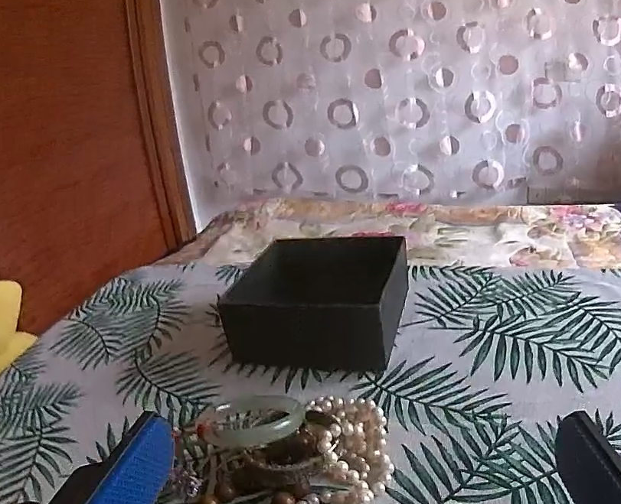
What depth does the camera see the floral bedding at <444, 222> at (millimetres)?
It's 1382 mm away.

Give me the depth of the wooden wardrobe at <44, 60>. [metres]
Close to 0.980 m.

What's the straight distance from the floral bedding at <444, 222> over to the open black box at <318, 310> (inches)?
Roughly 44.7 in in a straight line.

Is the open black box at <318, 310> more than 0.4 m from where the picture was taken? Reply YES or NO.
NO

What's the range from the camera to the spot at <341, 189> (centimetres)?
Its depth is about 230.4 cm.

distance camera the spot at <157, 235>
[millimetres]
The depth is 1478 mm.

